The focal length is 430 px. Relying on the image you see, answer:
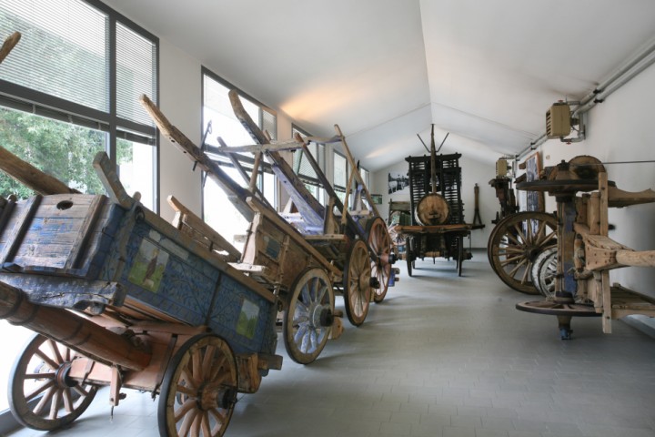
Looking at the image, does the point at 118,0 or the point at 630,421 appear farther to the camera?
the point at 118,0

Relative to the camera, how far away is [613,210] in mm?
4953

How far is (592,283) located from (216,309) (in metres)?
3.20

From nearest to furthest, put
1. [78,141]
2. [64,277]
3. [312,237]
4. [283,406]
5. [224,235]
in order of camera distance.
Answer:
[64,277] < [283,406] < [78,141] < [312,237] < [224,235]

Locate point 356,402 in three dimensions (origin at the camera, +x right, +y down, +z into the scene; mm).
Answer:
(179, 1148, 2709)

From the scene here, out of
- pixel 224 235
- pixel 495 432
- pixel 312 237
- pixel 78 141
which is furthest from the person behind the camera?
pixel 224 235

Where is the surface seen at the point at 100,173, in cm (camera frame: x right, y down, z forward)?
(-81, -16, 155)

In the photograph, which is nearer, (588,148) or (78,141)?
(78,141)

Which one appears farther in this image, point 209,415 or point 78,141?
point 78,141

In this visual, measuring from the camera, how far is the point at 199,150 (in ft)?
9.24

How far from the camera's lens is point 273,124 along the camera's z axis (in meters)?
7.04

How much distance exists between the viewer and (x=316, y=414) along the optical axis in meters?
2.55

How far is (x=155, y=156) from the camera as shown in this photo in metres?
4.06

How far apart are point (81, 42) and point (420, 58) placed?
5916mm

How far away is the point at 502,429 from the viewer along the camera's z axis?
230 cm

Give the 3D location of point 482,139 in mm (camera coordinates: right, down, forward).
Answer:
(4383, -2224, 12281)

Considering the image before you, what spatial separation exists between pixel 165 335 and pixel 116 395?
339mm

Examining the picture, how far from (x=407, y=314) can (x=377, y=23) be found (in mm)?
3854

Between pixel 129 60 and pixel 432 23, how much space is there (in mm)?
4232

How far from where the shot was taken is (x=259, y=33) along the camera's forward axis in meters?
4.89

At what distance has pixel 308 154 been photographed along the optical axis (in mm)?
3863

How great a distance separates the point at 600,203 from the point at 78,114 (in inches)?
161

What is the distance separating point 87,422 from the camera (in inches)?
99.0
